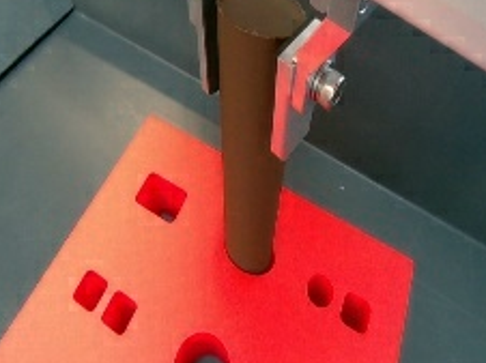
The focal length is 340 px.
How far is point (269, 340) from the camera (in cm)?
21.3
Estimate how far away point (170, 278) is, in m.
0.230
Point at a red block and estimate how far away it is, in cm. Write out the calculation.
Location: (147, 286)
Edge pixels: (39, 283), (409, 283)
Size in the image = 409 − 39 = 370 px
True size ≈ 25.4 cm
Depth = focal length × true size / size in the image = 340 × 25.4 / 370 = 23.3 cm
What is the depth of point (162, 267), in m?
0.234
